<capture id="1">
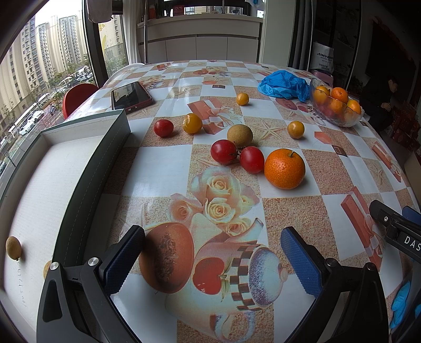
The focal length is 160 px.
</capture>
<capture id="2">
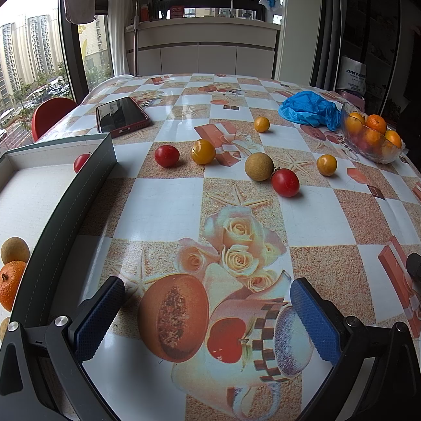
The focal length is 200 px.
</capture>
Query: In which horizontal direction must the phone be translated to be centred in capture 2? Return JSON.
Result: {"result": "right"}
